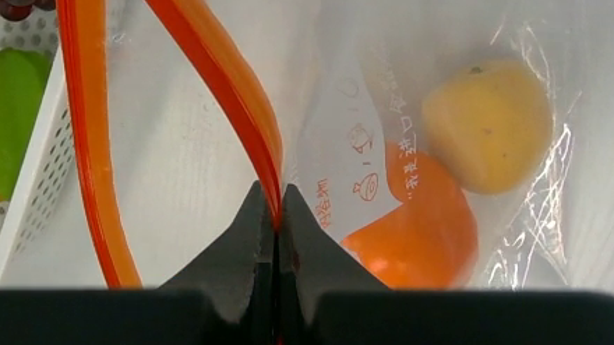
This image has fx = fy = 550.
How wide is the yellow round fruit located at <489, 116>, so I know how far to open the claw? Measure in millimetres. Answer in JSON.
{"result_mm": 66}
